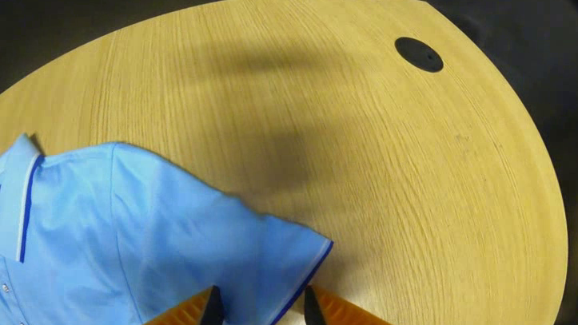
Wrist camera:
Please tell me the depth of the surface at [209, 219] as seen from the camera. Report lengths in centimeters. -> 13.4
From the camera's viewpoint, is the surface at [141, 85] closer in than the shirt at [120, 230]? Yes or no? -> No.
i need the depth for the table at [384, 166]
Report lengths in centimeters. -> 15.4
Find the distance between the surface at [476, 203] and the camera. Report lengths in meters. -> 0.151
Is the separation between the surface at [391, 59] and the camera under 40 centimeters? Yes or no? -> Yes.
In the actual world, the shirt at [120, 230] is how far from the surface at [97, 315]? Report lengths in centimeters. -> 6.7
